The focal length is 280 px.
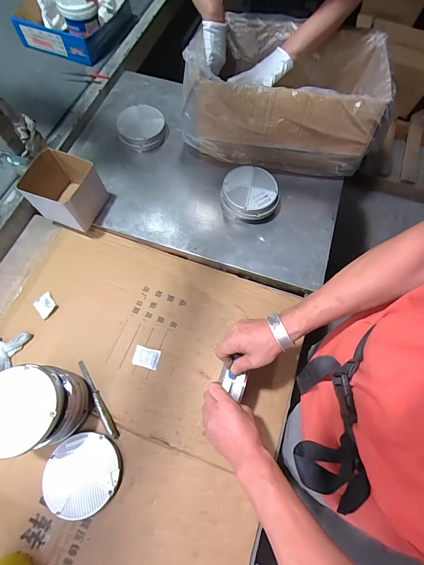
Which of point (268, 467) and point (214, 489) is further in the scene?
point (214, 489)

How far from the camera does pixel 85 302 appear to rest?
665 millimetres

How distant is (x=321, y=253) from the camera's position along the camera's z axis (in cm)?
69.9

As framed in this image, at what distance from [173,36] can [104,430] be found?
1.41m

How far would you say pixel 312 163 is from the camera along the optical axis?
0.76 metres

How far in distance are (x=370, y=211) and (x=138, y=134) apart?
48.28 inches

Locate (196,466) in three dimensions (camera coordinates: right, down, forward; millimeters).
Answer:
(-31, 358, 543)

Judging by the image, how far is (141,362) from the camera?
61.4cm

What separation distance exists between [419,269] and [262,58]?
0.68m

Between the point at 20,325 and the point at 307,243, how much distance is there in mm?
712

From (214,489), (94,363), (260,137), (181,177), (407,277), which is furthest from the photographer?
(181,177)

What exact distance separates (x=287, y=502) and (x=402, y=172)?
175.3cm

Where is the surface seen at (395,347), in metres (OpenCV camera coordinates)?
(0.195, 0.069, 0.298)

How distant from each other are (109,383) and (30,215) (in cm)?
47.8

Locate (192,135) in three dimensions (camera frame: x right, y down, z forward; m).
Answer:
(-0.051, -0.382, 0.725)

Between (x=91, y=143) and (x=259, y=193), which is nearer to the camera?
(x=259, y=193)

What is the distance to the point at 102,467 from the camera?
526mm

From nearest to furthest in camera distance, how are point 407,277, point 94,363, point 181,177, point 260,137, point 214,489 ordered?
point 407,277, point 214,489, point 94,363, point 260,137, point 181,177

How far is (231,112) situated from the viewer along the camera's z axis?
0.65m

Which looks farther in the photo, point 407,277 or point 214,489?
point 214,489

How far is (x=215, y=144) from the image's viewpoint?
2.396ft

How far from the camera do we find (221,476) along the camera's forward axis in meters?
0.54

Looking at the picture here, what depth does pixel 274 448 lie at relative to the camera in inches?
21.92
